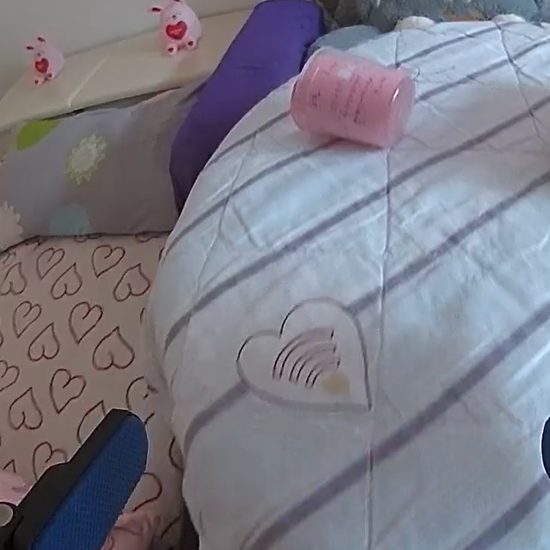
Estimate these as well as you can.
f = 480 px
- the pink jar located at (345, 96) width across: 8.1 centimetres
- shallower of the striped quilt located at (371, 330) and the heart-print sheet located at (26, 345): The striped quilt
